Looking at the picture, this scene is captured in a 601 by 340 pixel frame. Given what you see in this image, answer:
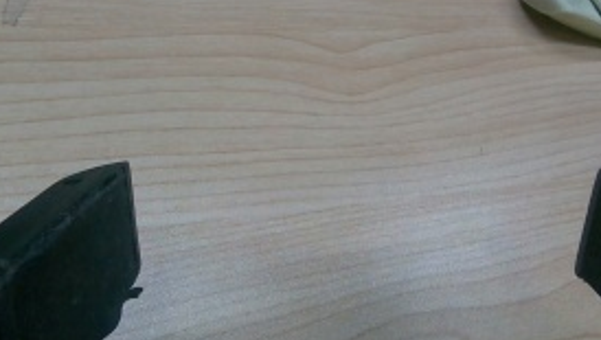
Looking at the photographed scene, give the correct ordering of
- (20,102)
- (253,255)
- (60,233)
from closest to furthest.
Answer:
(60,233) → (253,255) → (20,102)

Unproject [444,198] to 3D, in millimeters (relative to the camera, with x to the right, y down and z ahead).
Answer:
(46, 9, 151)

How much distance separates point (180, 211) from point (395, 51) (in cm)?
11.5

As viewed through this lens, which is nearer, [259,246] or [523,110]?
[259,246]

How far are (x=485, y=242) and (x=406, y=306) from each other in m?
0.035

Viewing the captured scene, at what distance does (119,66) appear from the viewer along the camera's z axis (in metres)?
0.166

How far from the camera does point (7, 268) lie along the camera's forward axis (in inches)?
2.29

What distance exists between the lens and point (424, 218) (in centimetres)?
14.5

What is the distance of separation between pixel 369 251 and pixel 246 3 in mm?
124

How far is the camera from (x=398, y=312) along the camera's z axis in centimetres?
12.4

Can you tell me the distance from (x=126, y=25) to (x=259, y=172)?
8.5cm

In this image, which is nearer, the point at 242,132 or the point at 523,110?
the point at 242,132

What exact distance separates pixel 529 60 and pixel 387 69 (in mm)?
72

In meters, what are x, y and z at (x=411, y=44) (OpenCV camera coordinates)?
(0.048, -0.054, 0.203)

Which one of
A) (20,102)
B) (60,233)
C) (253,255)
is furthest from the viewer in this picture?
(20,102)

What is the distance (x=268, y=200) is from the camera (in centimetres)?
14.0

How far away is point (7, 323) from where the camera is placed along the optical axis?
58mm

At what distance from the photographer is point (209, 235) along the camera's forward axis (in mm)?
130

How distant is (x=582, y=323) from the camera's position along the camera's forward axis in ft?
0.426

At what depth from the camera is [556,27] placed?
0.233 metres

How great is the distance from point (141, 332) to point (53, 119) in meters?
0.075

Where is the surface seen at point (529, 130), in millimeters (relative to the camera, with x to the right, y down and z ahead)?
(87, -15, 179)

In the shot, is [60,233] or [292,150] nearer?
[60,233]
